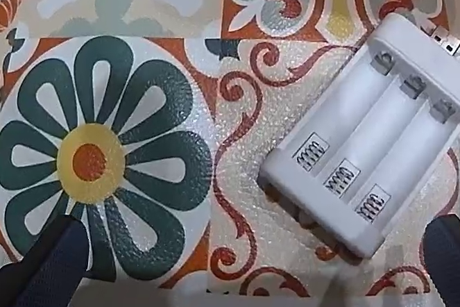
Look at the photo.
Q: Ignore everything else; how wide is the white battery charger at (359, 155)?
A: 1.8 inches
Q: please estimate depth for the white battery charger at (359, 155)
A: 5.6 inches
